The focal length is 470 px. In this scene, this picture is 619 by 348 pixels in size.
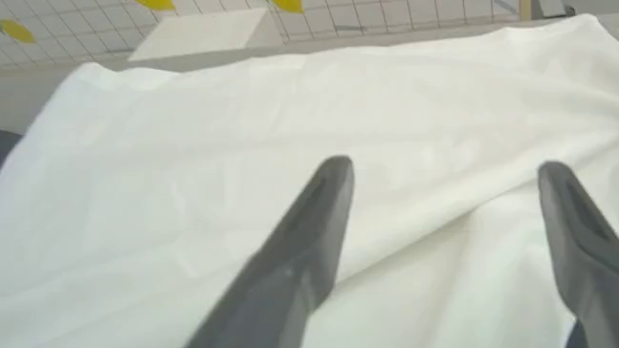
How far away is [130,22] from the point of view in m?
0.95

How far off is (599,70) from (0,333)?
29.7 centimetres

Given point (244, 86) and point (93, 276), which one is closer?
point (93, 276)

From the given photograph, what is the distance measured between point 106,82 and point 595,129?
0.983 ft

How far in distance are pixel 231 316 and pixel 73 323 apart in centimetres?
17.6

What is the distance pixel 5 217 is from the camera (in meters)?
0.28

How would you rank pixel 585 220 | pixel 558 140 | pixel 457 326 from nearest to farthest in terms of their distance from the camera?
pixel 585 220 < pixel 457 326 < pixel 558 140

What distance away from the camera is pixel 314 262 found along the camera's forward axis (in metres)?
0.09

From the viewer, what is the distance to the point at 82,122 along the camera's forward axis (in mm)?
319

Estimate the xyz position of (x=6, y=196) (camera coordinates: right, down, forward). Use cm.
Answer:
(-15.6, 1.0, 29.0)

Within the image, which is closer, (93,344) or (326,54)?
(93,344)

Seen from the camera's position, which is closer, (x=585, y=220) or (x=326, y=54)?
(x=585, y=220)

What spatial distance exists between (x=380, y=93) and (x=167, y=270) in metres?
0.13

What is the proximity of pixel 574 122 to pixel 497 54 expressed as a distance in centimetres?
7.1

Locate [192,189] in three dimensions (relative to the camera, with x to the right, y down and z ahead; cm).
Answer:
(-5.5, 0.7, 25.5)

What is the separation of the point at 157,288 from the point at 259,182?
6.3cm

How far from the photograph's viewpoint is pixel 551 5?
27.38 inches

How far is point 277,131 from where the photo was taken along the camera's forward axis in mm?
267

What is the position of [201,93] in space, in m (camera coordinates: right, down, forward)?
(-0.064, -0.050, 0.310)

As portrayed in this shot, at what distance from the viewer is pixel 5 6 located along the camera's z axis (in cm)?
100.3

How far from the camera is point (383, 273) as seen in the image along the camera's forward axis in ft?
0.62

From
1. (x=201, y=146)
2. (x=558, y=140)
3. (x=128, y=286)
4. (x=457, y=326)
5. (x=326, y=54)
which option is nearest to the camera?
(x=457, y=326)

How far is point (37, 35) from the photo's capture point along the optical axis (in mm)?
1041
